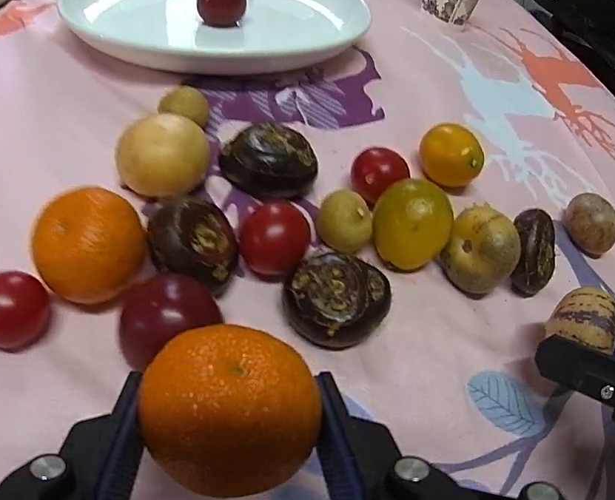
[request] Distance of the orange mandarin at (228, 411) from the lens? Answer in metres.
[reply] Approximately 0.091 m
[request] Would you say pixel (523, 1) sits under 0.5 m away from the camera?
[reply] No
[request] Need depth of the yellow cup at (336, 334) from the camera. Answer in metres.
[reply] No yellow cup visible
